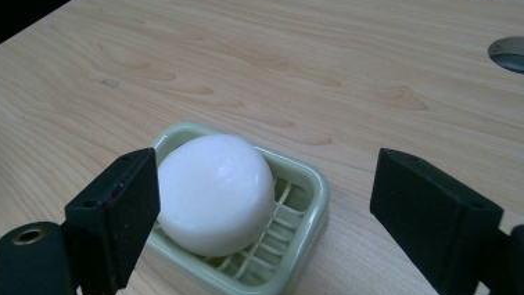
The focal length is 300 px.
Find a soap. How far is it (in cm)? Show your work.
Position in the image: (215, 191)
Edges: (216, 133), (216, 256)
Size in the image = 256 − 133 = 123 px
Actual size ≈ 6.7 cm
Depth = focal length × actual size ÷ size in the image = 300 × 6.7 ÷ 123 = 16.3 cm
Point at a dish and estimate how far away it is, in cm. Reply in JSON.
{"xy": [308, 189], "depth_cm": 17.1}
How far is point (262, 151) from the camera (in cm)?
18.6
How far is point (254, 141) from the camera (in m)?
0.233
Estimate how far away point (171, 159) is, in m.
0.168
